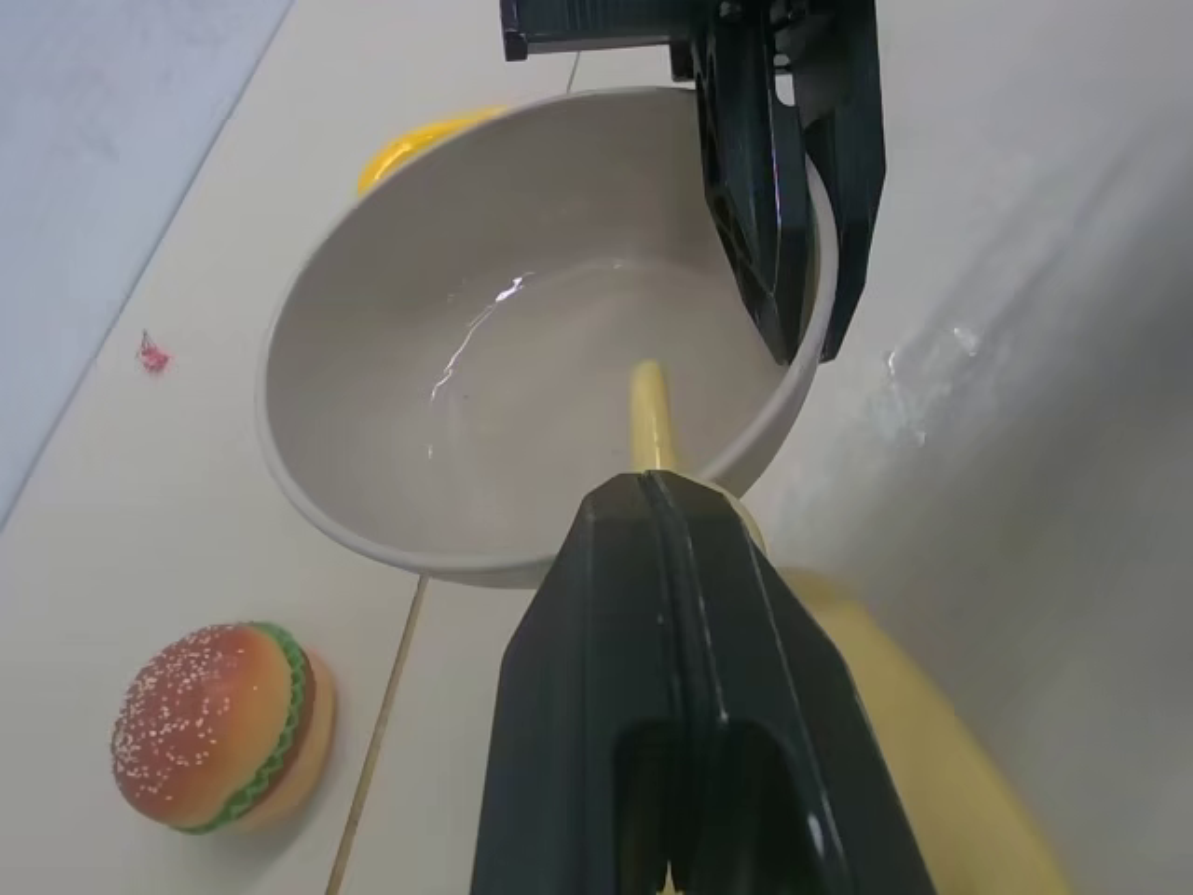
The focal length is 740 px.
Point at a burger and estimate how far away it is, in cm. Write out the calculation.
Position in the image: (220, 737)
Opposite edges: (114, 728), (332, 728)
Apparent size = 332 - 114 = 218 px
Real size ≈ 9.3 cm
Distance = focal length · real size / apparent size = 740 · 9.3 / 218 = 31.6 cm
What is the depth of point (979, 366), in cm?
34.3
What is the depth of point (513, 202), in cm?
19.3
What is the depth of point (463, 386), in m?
0.195
